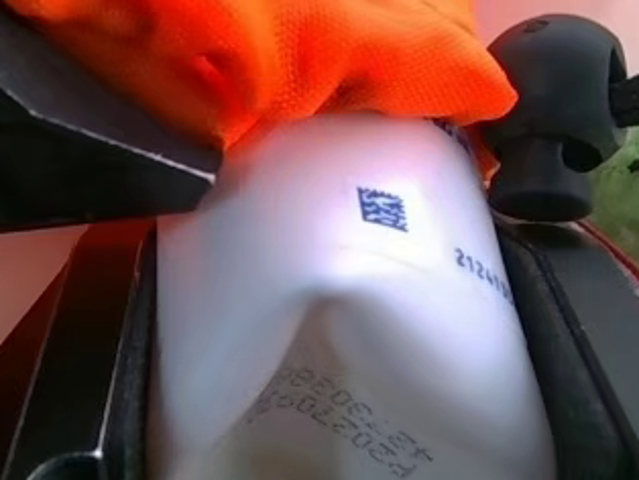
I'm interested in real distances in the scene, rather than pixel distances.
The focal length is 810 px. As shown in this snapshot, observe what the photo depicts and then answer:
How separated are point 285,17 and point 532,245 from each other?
0.112 ft

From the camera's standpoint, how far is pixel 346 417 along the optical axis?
0.067m

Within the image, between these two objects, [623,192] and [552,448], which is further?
[623,192]

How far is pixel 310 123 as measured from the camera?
0.073 m

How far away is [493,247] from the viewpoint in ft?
0.248

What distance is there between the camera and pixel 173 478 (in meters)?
0.067

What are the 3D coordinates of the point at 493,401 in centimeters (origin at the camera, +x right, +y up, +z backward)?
(1.3, -1.2, -6.5)

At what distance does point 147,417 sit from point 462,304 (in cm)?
2.7

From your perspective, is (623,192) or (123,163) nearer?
(123,163)

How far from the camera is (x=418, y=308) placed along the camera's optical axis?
63 millimetres

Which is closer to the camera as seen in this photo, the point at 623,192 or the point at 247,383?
the point at 247,383

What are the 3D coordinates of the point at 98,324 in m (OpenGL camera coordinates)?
(-0.019, -0.007, -0.068)

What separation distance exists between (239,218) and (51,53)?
0.020 metres

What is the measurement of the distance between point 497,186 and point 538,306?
1.2 cm

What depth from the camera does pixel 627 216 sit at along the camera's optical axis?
116mm

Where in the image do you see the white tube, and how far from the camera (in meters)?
(344, 336), 0.063 meters

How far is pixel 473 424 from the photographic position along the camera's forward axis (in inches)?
2.57

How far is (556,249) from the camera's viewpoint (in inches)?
3.17
